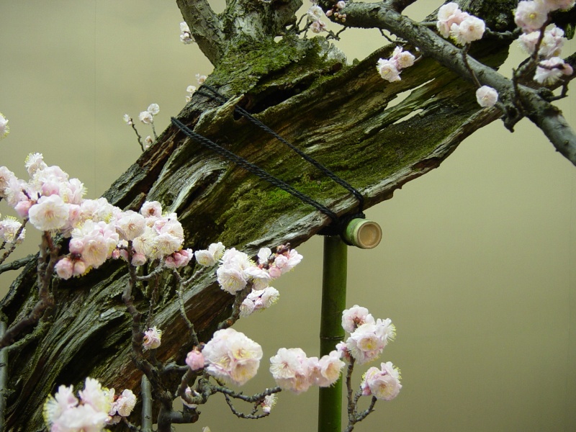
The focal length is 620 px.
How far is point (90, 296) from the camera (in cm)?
55.7
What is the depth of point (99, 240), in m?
0.351
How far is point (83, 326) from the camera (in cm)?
53.3
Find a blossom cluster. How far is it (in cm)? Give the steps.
Position in the image: (249, 271)
Edges: (196, 260), (289, 270)
Size in the image = sqrt((289 - 196)^2 + (270 - 260)^2) = 94 px
Physical size: about 6.2 cm
Distance = focal length * physical size / size in the image = 620 * 6.2 / 94 = 40.9 cm
